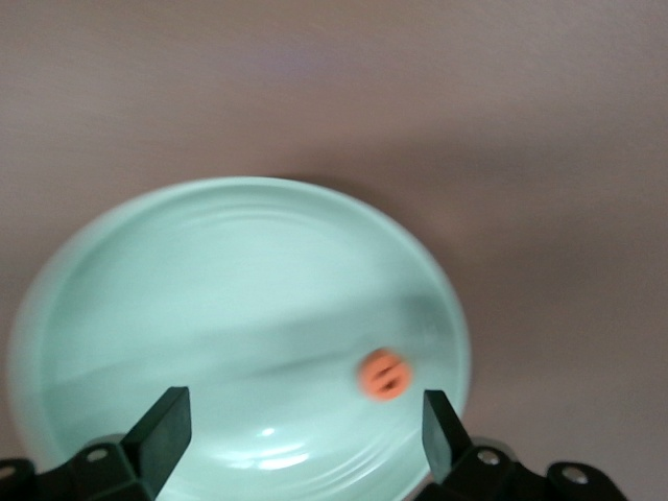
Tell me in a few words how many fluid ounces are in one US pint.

16 fluid ounces

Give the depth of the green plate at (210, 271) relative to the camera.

0.189 m

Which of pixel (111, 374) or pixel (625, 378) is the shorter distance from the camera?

Pixel (111, 374)

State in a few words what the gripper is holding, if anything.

Nothing

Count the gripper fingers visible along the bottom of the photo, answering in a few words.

Two gripper fingers

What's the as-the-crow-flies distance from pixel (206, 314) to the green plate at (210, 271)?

0.022 m

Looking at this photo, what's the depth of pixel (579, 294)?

0.216 m

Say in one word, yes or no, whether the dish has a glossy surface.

Yes

